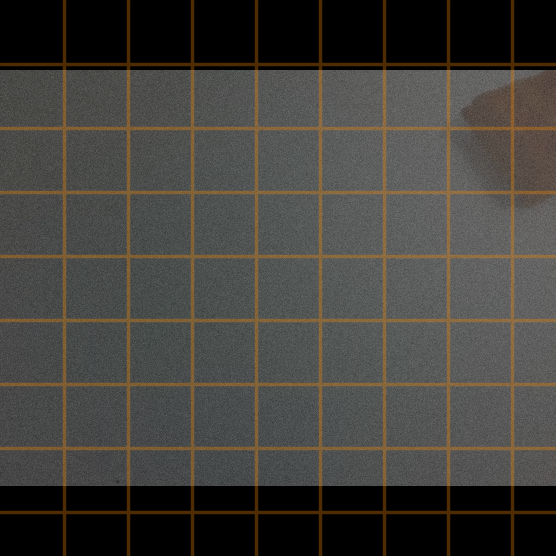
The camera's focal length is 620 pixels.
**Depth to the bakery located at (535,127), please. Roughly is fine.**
Roughly 0.34 m from the viewpoint.

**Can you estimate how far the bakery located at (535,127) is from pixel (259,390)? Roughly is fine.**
Roughly 0.20 m.

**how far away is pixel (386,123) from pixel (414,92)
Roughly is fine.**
0.03 m or so.

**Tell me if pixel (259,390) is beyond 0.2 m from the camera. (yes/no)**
Yes.

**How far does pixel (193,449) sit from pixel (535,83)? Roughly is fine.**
0.27 m

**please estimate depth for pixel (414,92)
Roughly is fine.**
Around 0.41 m.

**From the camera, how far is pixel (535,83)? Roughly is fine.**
Close to 0.36 m.

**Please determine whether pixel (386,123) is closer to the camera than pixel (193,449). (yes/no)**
No.

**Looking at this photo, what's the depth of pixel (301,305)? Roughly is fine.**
Somewhere near 0.32 m.

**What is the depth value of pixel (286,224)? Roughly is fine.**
Somewhere near 0.36 m.

